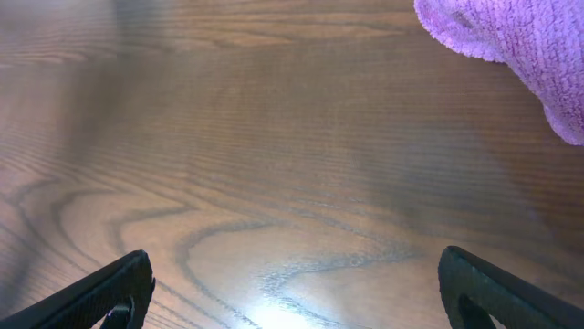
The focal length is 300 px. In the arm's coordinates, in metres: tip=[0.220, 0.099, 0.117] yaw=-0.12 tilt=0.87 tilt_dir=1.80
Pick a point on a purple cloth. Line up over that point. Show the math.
Purple cloth: at (524, 33)
Going straight down, the gripper lands at: (358, 275)
Offset right in the picture ~ 0.107 m
Offset up in the picture ~ 0.118 m
Picture right, in the arm's axes = (cos(yaw), sin(yaw)) = (cos(-0.12), sin(-0.12)) = (0.993, -0.120)
Picture up, in the arm's axes = (-sin(yaw), cos(yaw)) = (0.120, 0.993)
Move = offset right * picture right + offset up * picture up = 0.107 * (0.993, -0.120) + 0.118 * (0.120, 0.993) = (0.120, 0.104) m
New position = tip + move = (0.220, 0.099) + (0.120, 0.104) = (0.340, 0.203) m
Length of the move = sqrt(0.120**2 + 0.104**2) = 0.159 m
Lined up already (within 0.02 m)? 0.159 >= 0.02, so no
